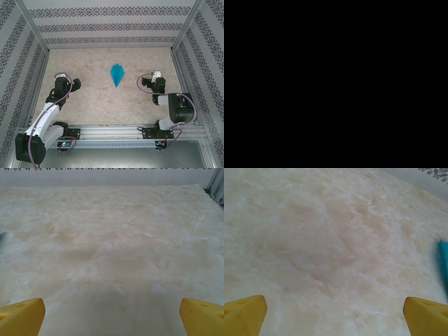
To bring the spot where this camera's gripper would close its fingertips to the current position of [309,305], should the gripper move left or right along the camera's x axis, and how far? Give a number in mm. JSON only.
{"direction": "left", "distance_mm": 39}

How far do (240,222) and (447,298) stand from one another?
452mm

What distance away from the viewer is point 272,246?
23.8 cm

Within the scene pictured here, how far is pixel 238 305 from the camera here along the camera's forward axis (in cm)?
7.6

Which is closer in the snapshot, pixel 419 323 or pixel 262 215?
pixel 419 323

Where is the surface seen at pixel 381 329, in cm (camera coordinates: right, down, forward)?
(8.3, 13.2, 23.5)

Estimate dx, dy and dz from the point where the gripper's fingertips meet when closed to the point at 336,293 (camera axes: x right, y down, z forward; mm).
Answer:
(3, 35, 144)

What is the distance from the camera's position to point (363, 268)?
0.898 ft

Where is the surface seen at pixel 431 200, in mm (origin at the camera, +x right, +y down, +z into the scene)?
(330, -180, 460)

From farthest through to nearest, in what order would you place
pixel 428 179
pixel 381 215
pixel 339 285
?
1. pixel 428 179
2. pixel 381 215
3. pixel 339 285

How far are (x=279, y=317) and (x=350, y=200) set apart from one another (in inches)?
11.58

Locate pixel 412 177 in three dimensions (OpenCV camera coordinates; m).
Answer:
(0.267, -0.257, 0.464)

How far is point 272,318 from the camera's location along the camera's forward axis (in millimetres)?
196

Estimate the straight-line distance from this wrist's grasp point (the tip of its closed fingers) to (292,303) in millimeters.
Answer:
140

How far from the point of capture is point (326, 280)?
242 mm

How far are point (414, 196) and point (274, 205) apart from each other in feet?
1.39

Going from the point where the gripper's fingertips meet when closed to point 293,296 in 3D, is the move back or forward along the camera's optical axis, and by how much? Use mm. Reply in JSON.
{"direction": "forward", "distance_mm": 122}

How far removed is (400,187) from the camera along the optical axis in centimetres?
43.4

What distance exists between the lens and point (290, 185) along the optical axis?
0.999 feet

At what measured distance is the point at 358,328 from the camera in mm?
224

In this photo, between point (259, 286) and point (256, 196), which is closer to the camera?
point (259, 286)

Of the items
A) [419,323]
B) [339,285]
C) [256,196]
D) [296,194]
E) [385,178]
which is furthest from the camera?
[385,178]

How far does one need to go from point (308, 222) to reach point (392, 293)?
0.720ft

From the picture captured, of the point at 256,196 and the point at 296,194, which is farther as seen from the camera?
the point at 296,194

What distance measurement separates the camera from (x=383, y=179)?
16.64 inches

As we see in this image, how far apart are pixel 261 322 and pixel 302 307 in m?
0.13

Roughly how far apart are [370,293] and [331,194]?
0.24 metres
